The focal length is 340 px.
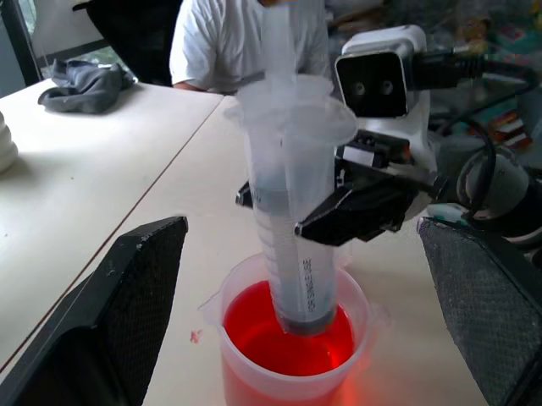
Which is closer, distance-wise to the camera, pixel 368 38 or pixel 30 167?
pixel 368 38

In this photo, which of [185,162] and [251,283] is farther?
[185,162]

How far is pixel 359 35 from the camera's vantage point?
0.198 metres

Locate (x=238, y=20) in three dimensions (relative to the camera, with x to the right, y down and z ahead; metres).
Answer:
(-0.093, -0.509, 0.902)

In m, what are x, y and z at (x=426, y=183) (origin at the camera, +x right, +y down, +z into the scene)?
(0.077, -0.011, 0.165)

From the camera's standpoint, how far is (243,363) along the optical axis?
17.2cm

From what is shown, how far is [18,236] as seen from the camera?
354mm

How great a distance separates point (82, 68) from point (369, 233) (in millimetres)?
704

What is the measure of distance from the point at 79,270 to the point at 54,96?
15.56 inches

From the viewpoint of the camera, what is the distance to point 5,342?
0.877ft

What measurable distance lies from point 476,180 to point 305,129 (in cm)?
20.0

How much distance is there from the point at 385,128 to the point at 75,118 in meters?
0.559

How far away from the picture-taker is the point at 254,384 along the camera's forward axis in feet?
0.598

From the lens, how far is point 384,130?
0.682ft

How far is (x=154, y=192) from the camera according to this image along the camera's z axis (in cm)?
44.0

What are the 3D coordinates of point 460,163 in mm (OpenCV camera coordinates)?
(151, -34, 266)

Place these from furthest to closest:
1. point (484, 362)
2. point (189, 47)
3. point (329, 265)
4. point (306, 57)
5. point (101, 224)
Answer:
1. point (306, 57)
2. point (189, 47)
3. point (101, 224)
4. point (329, 265)
5. point (484, 362)

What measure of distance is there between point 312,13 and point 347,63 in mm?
941

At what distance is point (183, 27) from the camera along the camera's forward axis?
883 mm

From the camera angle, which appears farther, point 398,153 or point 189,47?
point 189,47

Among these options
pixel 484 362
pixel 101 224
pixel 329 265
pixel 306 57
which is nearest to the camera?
pixel 484 362

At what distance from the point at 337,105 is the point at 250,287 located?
149 mm

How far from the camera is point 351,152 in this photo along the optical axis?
0.190 metres
